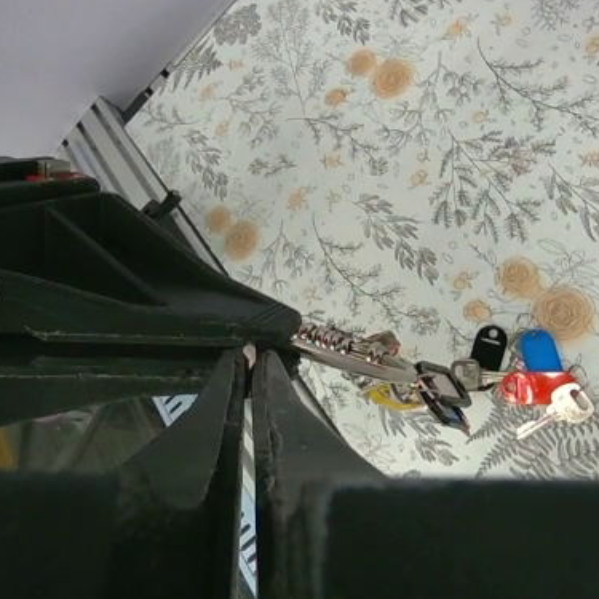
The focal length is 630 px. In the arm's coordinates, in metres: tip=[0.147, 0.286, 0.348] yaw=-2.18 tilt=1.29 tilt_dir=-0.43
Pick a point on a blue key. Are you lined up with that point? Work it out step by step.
Blue key: at (539, 349)
Going straight down, the gripper lands at: (531, 464)
Offset right in the image ≈ 0.018 m
Offset up in the image ≈ 0.076 m
Image right, in the arm's axes = (cos(yaw), sin(yaw)) = (cos(-2.18), sin(-2.18)) = (-0.572, -0.820)
Image up, in the arm's axes = (-sin(yaw), cos(yaw)) = (0.820, -0.572)
Move = offset right × image right + offset up × image up = 0.018 × (-0.572, -0.820) + 0.076 × (0.820, -0.572) = (0.052, -0.058) m
New position = tip + move = (0.147, 0.286) + (0.052, -0.058) = (0.199, 0.228) m
Length of the move = √(0.052² + (-0.058)²) = 0.078 m
Lined up (within 0.02 m)? 0.078 ≥ 0.02, so no
